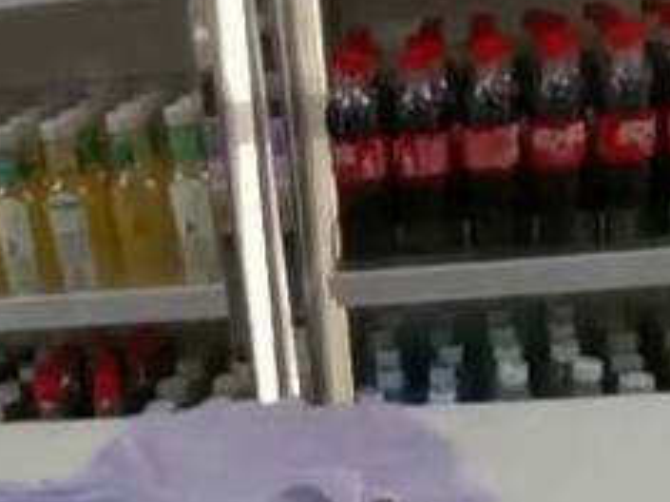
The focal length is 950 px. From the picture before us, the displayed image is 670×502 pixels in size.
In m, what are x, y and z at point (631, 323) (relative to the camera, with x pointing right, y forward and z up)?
(0.379, 1.206, -0.094)

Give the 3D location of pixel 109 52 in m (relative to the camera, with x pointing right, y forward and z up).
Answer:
(-0.319, 1.362, 0.277)

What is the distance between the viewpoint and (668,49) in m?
0.984

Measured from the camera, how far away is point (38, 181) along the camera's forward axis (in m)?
1.089

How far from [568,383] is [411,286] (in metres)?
0.215

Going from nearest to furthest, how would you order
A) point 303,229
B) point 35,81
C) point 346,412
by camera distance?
point 346,412 → point 303,229 → point 35,81

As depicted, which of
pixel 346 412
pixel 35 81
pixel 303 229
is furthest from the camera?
pixel 35 81

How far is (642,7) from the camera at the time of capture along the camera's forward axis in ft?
3.882

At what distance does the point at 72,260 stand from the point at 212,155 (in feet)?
0.816

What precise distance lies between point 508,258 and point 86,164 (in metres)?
0.486

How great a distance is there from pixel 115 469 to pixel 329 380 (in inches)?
22.96

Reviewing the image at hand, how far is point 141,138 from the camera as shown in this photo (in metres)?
1.066

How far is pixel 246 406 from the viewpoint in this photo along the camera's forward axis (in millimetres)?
531

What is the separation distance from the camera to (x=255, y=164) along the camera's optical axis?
36.40 inches

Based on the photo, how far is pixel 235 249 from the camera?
0.961m

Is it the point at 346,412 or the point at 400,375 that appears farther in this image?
the point at 400,375

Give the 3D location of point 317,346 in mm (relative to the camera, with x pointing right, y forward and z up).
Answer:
(-19, 1026, -105)

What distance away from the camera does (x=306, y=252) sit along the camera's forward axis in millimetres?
1012

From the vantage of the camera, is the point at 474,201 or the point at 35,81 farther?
the point at 35,81

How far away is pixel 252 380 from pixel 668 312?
1.831ft

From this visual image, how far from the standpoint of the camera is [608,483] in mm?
420

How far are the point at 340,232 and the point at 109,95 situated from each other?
15.08 inches

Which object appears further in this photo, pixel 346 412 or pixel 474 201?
pixel 474 201
